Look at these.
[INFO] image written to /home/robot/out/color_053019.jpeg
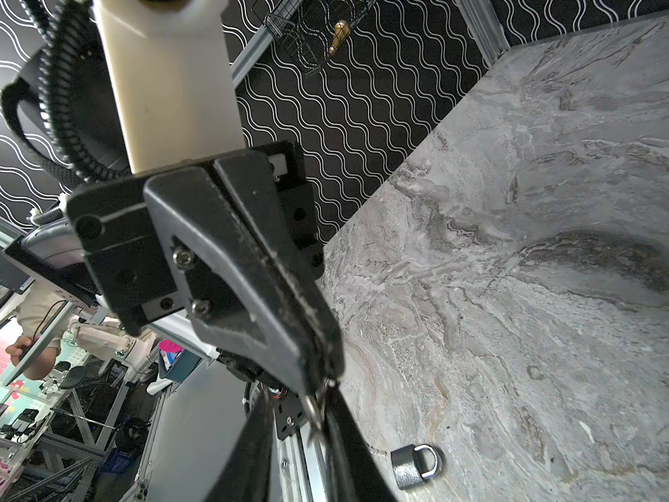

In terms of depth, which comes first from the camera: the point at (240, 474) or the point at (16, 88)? point at (240, 474)
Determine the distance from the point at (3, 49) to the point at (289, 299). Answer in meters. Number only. 0.744
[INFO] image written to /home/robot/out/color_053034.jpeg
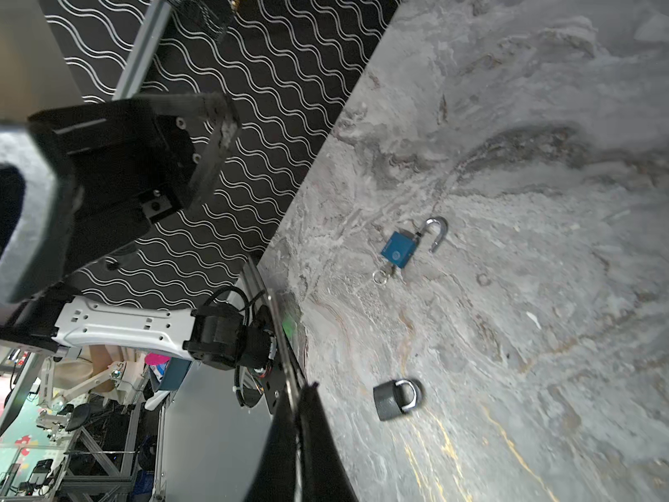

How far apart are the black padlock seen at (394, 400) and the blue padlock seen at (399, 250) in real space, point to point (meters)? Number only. 0.158
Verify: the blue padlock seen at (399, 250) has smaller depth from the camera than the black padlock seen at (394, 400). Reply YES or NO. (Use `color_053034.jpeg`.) NO
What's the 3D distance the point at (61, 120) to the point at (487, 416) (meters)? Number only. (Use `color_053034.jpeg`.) 0.344
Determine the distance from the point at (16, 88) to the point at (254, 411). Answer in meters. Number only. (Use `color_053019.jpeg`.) 0.180
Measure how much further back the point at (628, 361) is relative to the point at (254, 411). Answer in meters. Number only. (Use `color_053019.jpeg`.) 0.188
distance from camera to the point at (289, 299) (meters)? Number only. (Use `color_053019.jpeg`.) 0.064
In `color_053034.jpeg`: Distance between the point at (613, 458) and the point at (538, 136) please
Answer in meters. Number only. 0.251
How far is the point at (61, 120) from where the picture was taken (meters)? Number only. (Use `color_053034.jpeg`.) 0.117
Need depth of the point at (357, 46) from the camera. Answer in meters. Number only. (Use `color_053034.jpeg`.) 0.670
